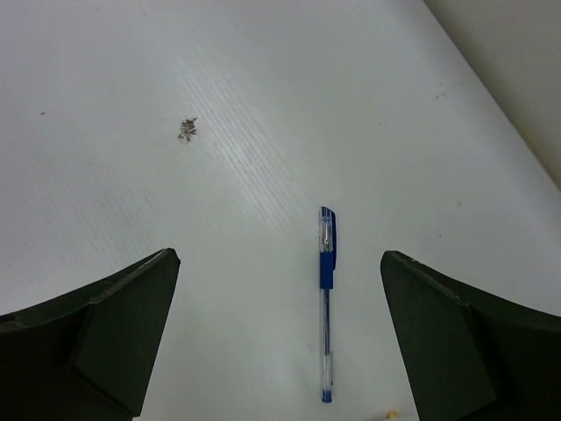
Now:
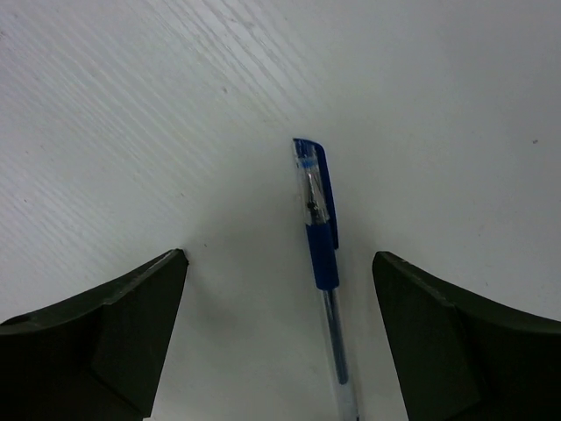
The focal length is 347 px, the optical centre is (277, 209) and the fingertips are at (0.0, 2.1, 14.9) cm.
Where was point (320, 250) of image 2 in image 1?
[325, 266]
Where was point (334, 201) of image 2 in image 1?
[336, 241]
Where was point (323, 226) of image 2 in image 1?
[329, 253]
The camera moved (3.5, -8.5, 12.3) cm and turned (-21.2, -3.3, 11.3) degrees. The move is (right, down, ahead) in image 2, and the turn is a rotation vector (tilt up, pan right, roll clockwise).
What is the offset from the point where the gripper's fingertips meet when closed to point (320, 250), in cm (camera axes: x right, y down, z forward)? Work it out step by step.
In image 1: (325, 266)
Lens distortion: small
Corrected for the turn = (325, 266) rotated by (21.2, 3.3, -11.3) degrees = (344, 124)
Shift in y = 124 − 250 = -126 px
Pixels from centre = 124 − 209 = -85 px
Depth = (focal length × move down − pixels from centre × move ahead) ÷ shift = (347 × (-8.5) − (-85) × 12.3) ÷ (-126) = (-2949.5 − (-1045.5)) ÷ (-126) = -1904 ÷ (-126) = 15.1 cm
Right of the camera = (x − centre x) × depth ÷ focal length = (320 − 277) × 15.1 ÷ 347 = 1.9 cm
Down from the camera = (y − centre y) × depth ÷ focal length = (250 − 209) × 15.1 ÷ 347 = 1.8 cm
Offset = (right, down, depth) − fingertips = (1.9, 1.8, 15.1) − (0.0, 2.1, 14.9) = (1.9, -0.3, 0.2) cm
Would the fingertips close on that exact spot? yes
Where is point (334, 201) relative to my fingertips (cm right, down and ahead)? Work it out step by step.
In image 1: (336, 241)
Lens distortion: small
Corrected for the turn = (336, 241) rotated by (21.2, 3.3, -11.3) degrees = (352, 95)
Shift in y = 95 − 201 = -106 px
Pixels from centre = 95 − 209 = -114 px
Depth = (focal length × move down − pixels from centre × move ahead) ÷ shift = (347 × (-8.5) − (-114) × 12.3) ÷ (-106) = (-2949.5 − (-1402.2)) ÷ (-106) = -1547.3 ÷ (-106) = 14.6 cm
Right of the camera = (x − centre x) × depth ÷ focal length = (334 − 277) × 14.6 ÷ 347 = 2.4 cm
Down from the camera = (y − centre y) × depth ÷ focal length = (201 − 209) × 14.6 ÷ 347 = -0.3 cm
Offset = (right, down, depth) − fingertips = (2.4, -0.3, 14.6) − (0.0, 2.1, 14.9) = (2.4, -2.4, -0.3) cm
Would the fingertips close on that exact spot? no
